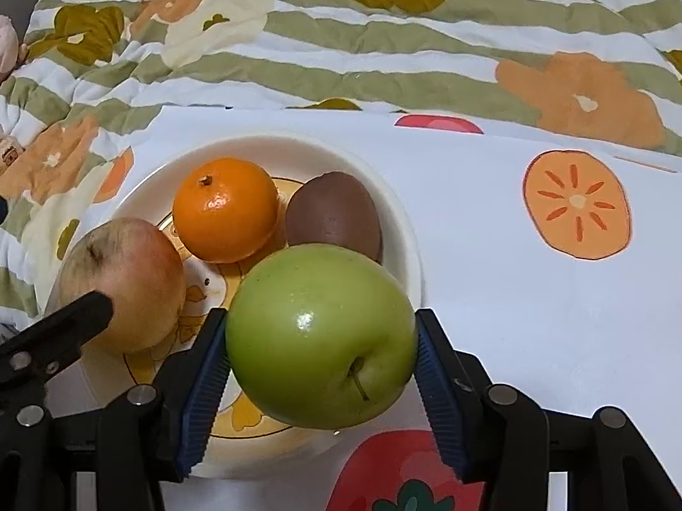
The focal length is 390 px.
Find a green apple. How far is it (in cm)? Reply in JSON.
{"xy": [322, 327], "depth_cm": 8.8}
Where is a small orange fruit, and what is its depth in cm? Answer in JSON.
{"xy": [226, 206], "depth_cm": 19.7}
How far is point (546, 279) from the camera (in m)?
0.194
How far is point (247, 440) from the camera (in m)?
0.169
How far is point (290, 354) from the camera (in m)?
0.088
